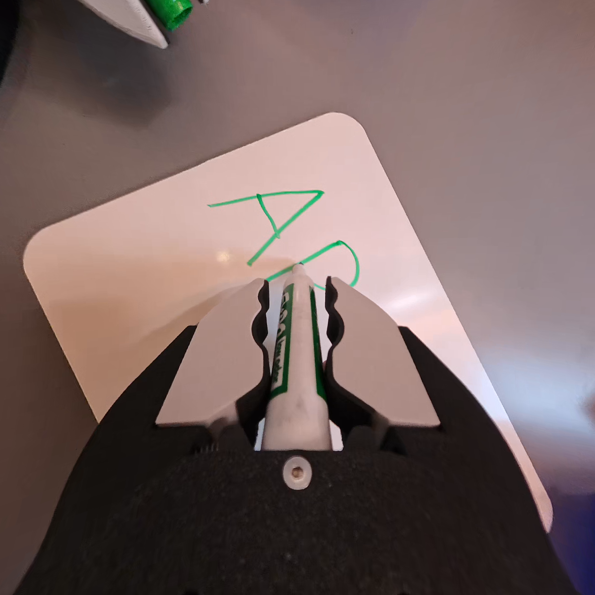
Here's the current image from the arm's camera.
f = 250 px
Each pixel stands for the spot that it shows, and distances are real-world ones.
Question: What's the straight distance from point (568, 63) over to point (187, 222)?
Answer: about 32.0 centimeters

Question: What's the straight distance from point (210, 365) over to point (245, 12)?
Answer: about 23.9 centimeters

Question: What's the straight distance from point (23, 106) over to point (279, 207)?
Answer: about 16.8 centimeters

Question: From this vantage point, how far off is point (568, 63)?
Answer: about 19.8 centimeters

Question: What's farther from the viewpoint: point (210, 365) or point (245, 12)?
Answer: point (245, 12)

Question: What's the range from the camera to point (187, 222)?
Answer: about 15.9 centimeters

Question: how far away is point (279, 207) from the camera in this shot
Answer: about 16.6 centimeters

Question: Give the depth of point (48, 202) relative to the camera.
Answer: about 15.2 centimeters

